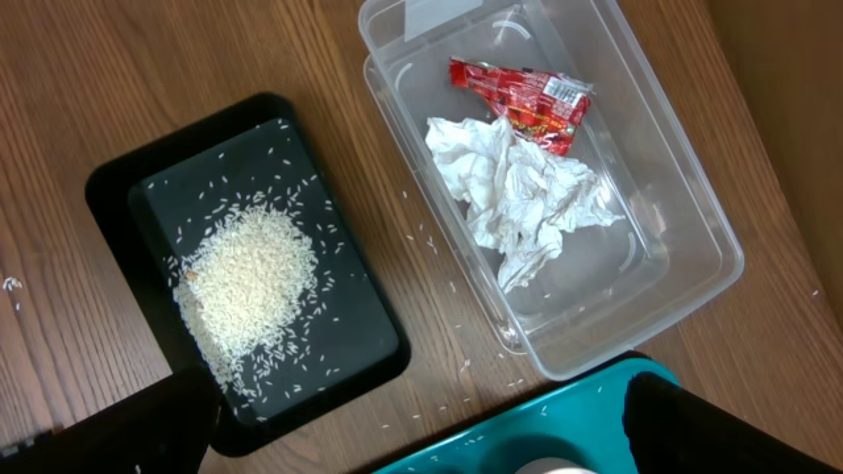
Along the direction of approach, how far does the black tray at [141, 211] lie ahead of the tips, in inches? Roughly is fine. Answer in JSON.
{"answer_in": 11}

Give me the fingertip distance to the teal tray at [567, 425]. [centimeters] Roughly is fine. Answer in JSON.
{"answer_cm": 38}

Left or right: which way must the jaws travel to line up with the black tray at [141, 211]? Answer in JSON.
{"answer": "left"}

